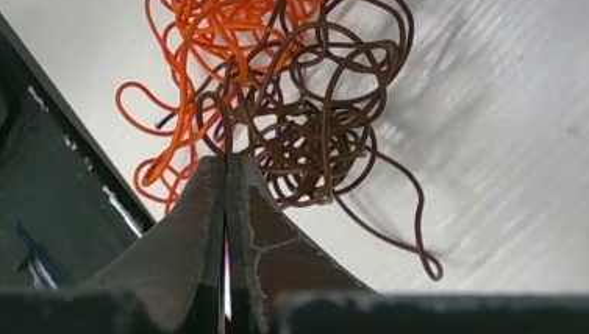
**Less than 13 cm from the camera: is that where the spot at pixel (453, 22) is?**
no

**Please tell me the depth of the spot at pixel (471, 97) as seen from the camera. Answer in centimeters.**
23 cm

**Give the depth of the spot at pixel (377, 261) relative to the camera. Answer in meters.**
0.25 m

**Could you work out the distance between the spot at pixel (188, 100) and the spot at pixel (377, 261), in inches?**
4 in

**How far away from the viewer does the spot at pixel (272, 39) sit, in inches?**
10 in

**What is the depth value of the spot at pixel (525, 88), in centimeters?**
22 cm

